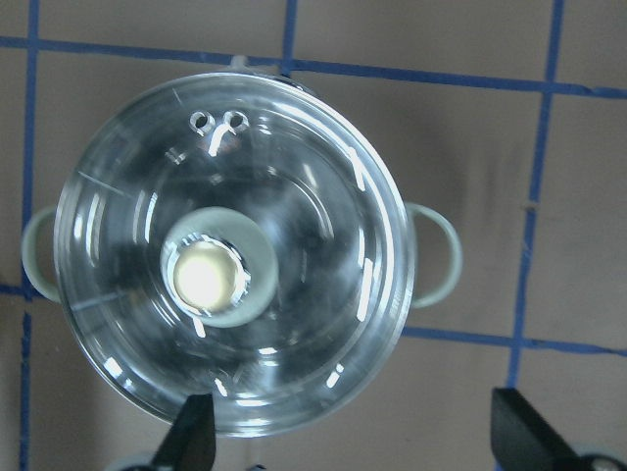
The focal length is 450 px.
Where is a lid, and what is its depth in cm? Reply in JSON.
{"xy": [233, 254], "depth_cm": 24.9}
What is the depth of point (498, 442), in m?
0.140
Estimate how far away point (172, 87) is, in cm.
29.2
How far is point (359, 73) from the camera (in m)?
0.406
